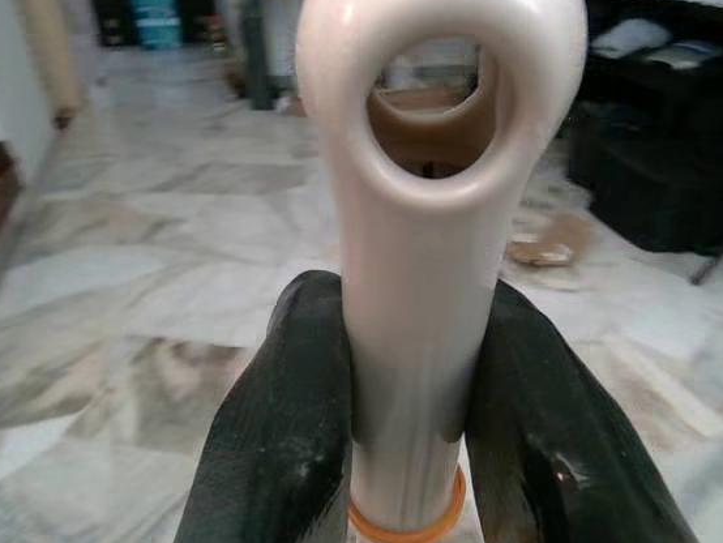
depth to pixel 526,169 (centimetres): 6.0
depth to pixel 80,456 (centimetres): 95.8
depth to pixel 653,478 (centimetres): 6.3
depth to pixel 675,411 (centimetres): 105.7
depth to pixel 125,483 (centimetres): 91.8
depth to pixel 196,393 (centimetres): 108.0
sensor-to-pixel 491,338 distance (centimetres): 7.9
